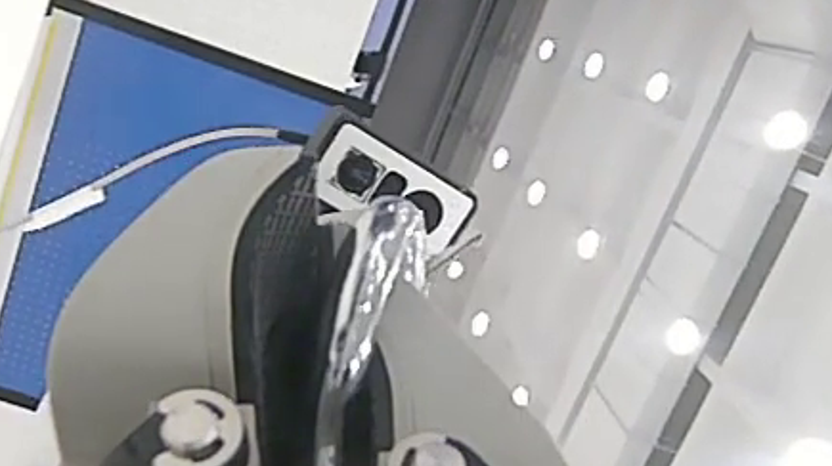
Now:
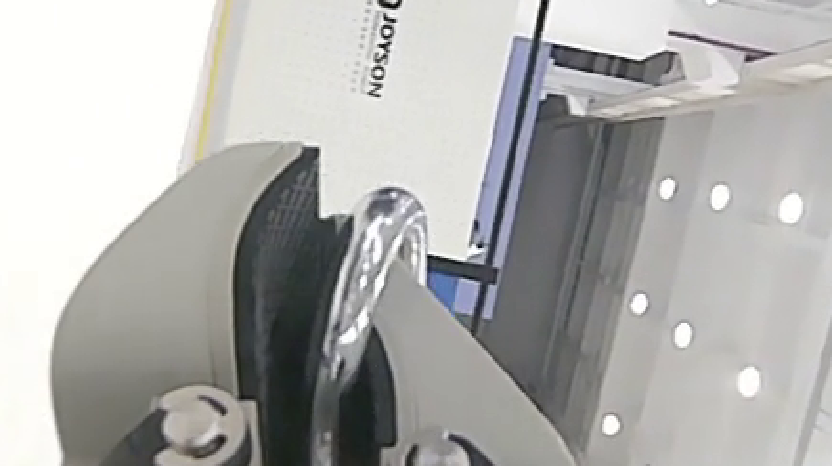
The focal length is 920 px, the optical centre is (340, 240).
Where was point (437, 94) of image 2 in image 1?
out of view
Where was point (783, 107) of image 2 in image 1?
out of view
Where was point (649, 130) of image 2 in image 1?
out of view
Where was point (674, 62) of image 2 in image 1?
out of view
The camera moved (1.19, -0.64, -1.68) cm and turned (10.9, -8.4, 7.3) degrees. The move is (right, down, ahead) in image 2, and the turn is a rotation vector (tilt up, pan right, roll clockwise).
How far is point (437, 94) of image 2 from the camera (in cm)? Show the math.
Same point in image 1: out of view, so can't triangulate
Depth by eye ≈ 293.8 cm
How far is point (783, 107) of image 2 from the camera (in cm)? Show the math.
Same point in image 1: out of view, so can't triangulate
Depth by eye ≈ 604.2 cm
